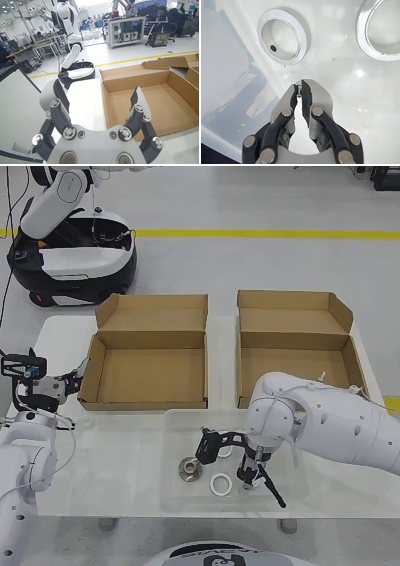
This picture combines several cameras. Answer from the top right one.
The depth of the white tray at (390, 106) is 10.9 cm.
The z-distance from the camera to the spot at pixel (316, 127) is 8.3 cm.
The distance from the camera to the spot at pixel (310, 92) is 10.8 cm.
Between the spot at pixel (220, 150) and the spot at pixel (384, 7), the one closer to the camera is the spot at pixel (384, 7).
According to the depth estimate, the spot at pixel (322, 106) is 9.6 cm from the camera.
